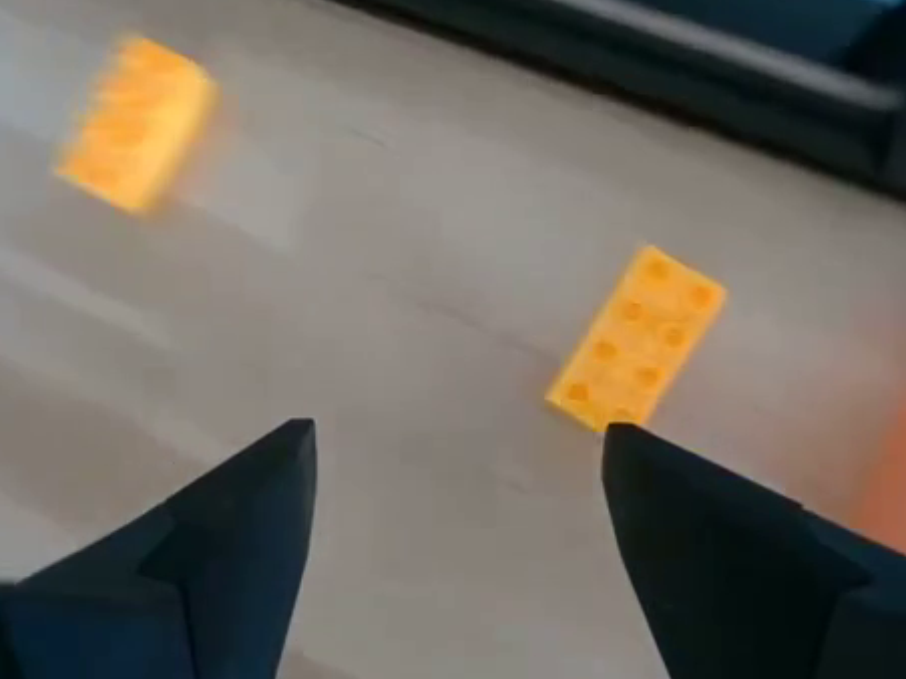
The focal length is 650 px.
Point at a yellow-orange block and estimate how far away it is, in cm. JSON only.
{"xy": [637, 342], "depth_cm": 22.6}
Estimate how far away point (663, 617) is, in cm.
8.6
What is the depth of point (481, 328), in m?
0.254
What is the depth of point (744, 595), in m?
0.069
